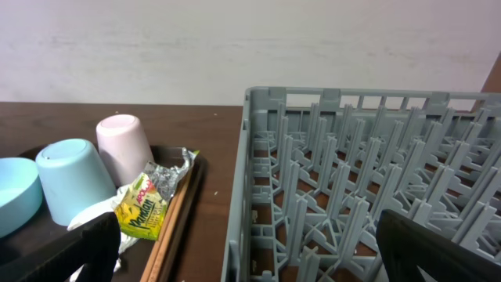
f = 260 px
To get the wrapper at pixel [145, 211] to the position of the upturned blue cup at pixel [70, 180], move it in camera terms 73mm to the left, 39mm up and 22mm back.
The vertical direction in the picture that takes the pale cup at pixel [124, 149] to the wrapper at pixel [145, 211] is down.
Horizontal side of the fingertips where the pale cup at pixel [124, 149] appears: left
